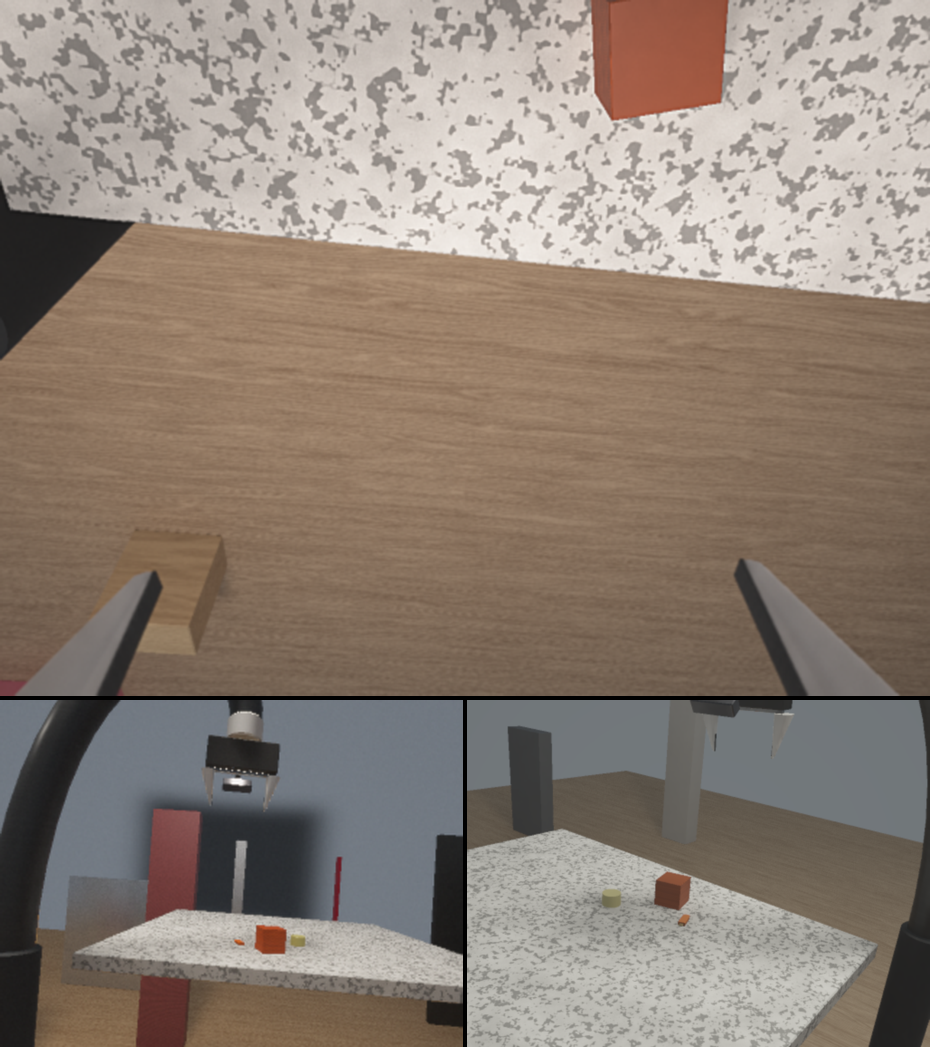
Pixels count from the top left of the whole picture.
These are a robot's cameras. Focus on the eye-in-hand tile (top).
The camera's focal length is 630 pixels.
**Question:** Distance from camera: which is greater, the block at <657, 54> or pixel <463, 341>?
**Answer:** pixel <463, 341>

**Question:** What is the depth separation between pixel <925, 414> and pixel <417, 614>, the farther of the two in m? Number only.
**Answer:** 0.59

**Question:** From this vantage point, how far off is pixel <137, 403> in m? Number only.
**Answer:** 1.70

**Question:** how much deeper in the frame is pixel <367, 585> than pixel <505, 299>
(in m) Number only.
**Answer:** 0.70

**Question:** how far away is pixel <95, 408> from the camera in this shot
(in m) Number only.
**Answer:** 1.71

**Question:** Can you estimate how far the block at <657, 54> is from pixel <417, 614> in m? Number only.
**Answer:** 2.31

